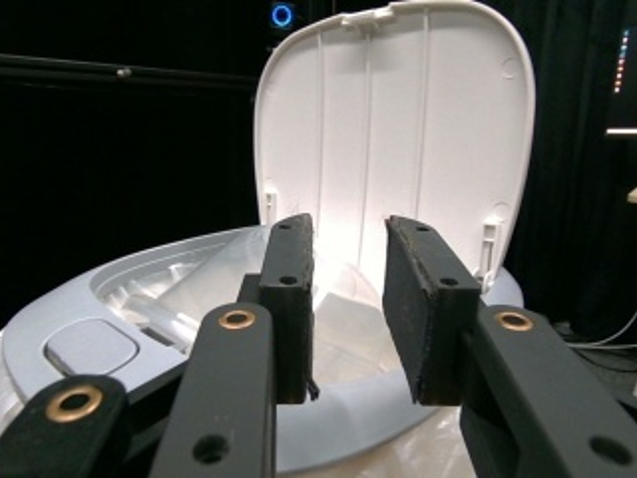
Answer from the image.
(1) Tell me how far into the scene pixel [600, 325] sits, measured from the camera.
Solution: 183.4 cm or so.
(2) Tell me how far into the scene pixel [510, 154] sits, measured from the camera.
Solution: 18.3 cm or so.
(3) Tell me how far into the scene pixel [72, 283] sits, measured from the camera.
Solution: 19.8 cm or so.
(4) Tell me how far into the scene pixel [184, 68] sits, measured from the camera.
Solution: 112.9 cm or so.
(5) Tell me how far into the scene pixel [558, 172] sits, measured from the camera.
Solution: 188.6 cm or so.
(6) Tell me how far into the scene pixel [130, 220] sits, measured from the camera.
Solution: 107.9 cm or so.
